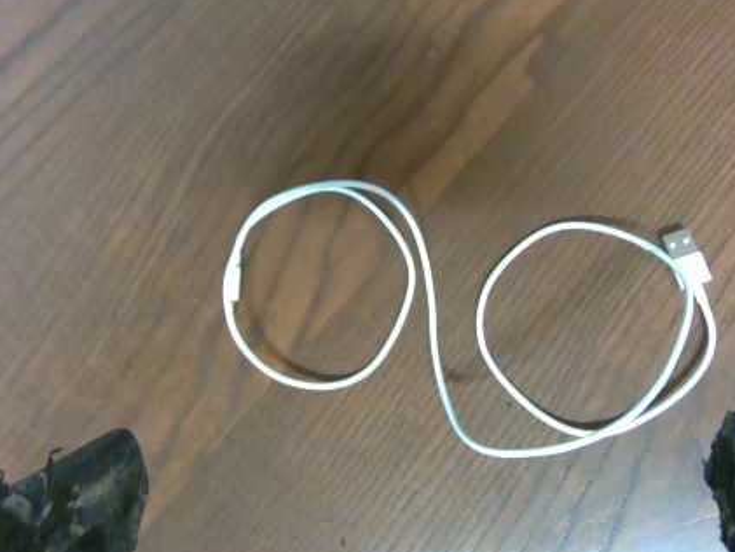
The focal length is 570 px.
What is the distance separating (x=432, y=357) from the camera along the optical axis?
0.890 ft

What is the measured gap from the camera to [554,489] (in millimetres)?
250

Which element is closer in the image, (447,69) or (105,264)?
(447,69)

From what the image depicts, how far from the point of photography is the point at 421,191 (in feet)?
0.93

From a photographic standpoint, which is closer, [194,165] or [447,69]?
[447,69]

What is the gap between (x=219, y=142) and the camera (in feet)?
1.03

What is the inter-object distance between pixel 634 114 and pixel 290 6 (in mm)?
193

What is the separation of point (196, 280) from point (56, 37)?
0.18m

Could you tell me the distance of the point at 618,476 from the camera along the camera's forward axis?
24.4 centimetres

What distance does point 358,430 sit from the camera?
275 mm

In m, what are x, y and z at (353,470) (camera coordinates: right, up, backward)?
(-0.006, -0.093, -0.273)

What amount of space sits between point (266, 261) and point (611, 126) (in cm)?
18.5

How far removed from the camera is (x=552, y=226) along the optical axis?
0.868ft

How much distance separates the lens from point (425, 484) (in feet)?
0.87

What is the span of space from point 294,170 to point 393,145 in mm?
54

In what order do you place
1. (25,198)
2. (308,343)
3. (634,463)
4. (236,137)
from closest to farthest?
(634,463)
(308,343)
(236,137)
(25,198)

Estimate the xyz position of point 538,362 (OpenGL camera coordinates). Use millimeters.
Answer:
(80, -40, -259)

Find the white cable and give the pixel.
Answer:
(480, 322)
